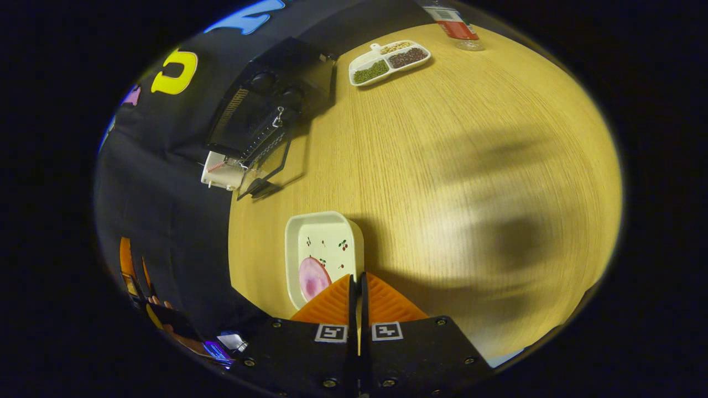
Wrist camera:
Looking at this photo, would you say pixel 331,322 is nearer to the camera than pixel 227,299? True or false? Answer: True.
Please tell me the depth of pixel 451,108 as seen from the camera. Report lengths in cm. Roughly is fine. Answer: The depth is 14 centimeters.
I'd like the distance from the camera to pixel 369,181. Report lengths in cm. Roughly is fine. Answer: Pixel 369,181 sits about 19 centimeters away.
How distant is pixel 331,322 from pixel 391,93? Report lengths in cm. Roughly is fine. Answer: About 28 centimeters, straight-line.
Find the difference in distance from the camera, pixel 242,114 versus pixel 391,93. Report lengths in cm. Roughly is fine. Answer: 13 centimeters more distance.
